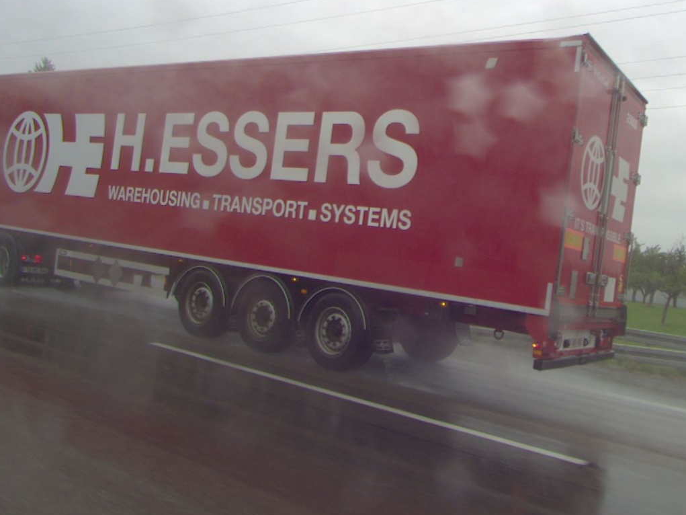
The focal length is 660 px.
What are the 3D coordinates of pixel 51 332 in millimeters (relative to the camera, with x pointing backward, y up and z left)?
(-13081, -1318, 5149)

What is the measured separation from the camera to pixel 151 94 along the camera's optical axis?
447 inches

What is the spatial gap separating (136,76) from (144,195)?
1.97 m

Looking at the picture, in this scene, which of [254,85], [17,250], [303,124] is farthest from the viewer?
[17,250]

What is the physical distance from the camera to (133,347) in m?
10.7

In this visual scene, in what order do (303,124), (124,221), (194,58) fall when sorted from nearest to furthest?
(303,124) < (194,58) < (124,221)

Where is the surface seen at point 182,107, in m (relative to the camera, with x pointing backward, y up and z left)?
(-10.84, 2.21, 2.40)

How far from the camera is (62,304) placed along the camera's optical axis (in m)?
12.3

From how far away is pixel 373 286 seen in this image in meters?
8.20

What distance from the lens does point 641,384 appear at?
6110mm

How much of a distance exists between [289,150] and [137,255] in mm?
3453

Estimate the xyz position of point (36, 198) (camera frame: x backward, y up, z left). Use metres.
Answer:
(-13.31, 1.02, 5.47)

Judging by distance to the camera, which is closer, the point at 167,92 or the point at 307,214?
the point at 307,214

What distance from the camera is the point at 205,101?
10.5 m

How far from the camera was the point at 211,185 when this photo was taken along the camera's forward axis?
1026 cm

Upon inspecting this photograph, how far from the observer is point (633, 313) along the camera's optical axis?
652 centimetres

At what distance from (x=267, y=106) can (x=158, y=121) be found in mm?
2430

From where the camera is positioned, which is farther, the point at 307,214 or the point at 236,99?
the point at 236,99

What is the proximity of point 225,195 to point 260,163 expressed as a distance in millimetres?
794

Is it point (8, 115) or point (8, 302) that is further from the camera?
point (8, 115)

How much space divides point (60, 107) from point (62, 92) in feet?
0.88

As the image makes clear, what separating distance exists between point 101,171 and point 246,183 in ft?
11.4

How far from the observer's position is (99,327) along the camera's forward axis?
994cm
